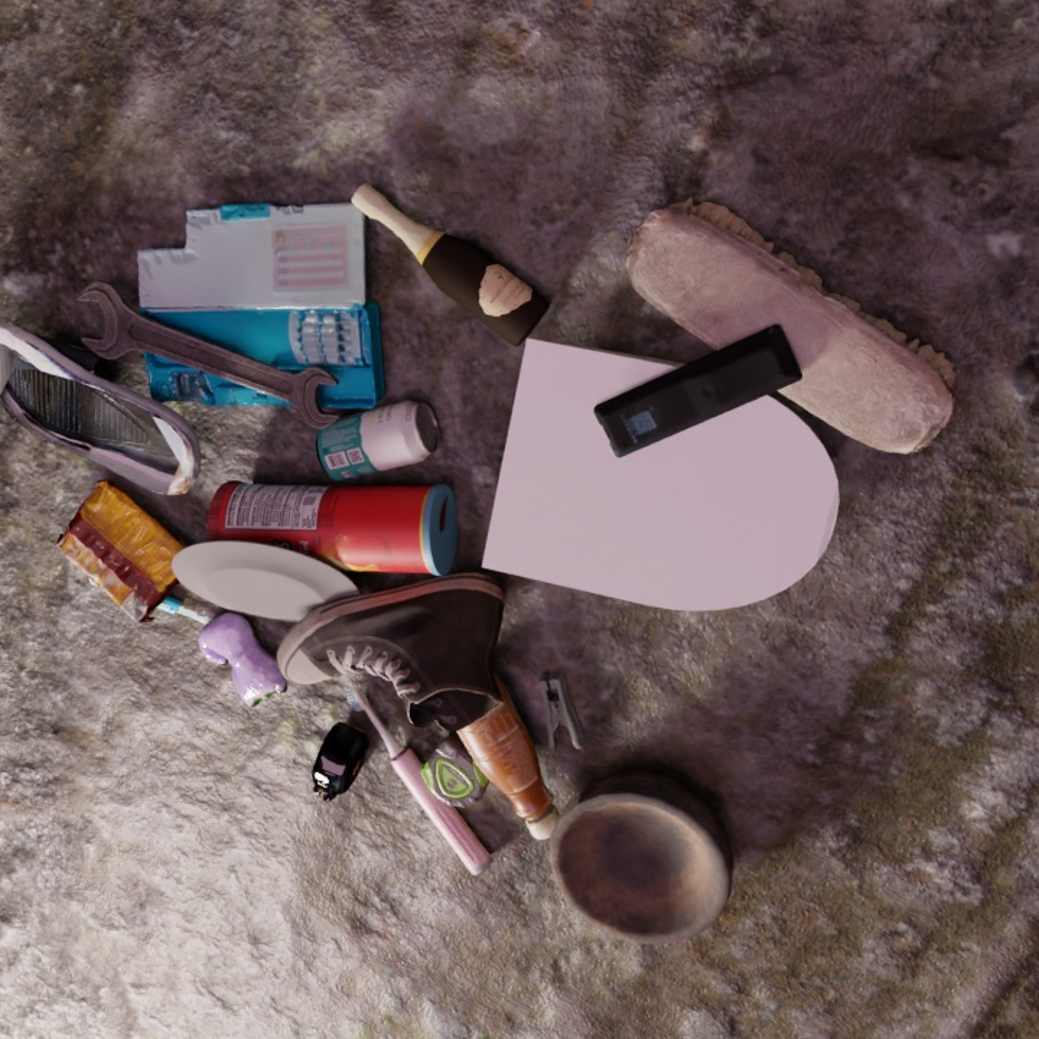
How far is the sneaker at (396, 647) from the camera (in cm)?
120.5
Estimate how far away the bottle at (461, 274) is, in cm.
108.8
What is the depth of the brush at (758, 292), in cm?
99.8
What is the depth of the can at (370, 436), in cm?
116.9
